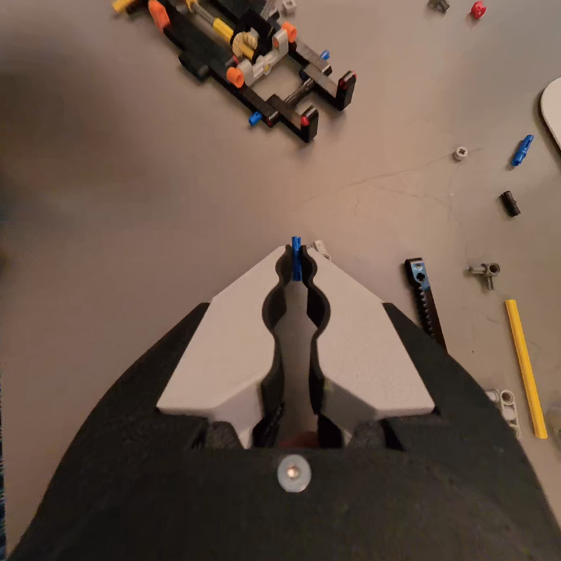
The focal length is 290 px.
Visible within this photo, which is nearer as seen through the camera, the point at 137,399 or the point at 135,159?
the point at 137,399

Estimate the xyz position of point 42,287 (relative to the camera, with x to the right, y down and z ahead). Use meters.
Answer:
(-0.128, 0.003, 0.165)

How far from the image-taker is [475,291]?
0.16m

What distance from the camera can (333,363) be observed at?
0.07 meters

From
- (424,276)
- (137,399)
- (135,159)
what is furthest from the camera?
(135,159)

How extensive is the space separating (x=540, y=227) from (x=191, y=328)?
0.21 meters

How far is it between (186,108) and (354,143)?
0.366ft

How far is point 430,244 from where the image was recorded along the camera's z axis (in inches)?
6.56

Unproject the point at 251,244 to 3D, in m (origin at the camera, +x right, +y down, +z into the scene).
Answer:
(-0.016, -0.021, 0.169)

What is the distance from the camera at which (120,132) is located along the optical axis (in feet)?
0.61

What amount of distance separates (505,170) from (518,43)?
11.0 centimetres

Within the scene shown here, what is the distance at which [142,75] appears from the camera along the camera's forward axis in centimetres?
19.4

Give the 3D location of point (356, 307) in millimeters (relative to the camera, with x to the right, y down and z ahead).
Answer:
(25, 9, 91)

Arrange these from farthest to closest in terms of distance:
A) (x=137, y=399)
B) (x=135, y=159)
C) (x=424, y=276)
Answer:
(x=135, y=159)
(x=424, y=276)
(x=137, y=399)

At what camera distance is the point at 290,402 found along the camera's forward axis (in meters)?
0.15

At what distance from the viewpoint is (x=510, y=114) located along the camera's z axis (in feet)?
0.61

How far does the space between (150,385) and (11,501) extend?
0.14 metres

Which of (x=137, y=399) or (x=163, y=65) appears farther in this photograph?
(x=163, y=65)

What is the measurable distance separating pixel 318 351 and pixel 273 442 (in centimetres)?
9.4

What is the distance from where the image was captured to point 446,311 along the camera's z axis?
15.8cm

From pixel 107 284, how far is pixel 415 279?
0.17 meters

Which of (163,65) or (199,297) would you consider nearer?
(199,297)

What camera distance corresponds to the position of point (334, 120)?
0.610ft
